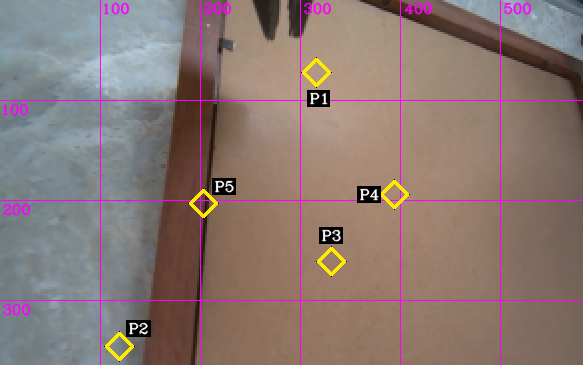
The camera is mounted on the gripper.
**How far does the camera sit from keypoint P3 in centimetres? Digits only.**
13.0

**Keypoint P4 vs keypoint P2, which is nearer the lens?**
keypoint P2

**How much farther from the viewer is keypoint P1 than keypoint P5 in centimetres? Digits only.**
4.2

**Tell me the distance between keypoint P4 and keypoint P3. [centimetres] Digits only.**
5.1

